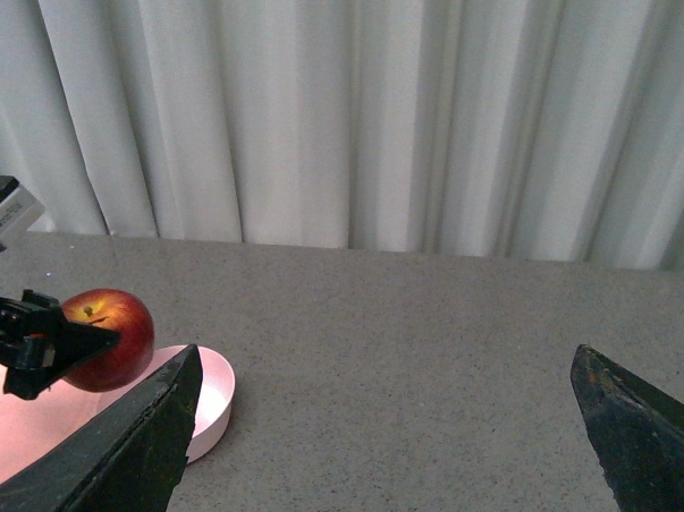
Operator: Point to a bowl.
Robot: (213,395)
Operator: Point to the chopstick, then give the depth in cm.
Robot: not found
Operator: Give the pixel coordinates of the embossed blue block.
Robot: embossed blue block not found
Operator: At which pixel can you see the apple, and how far away, in cm?
Robot: (133,335), 35.4 cm
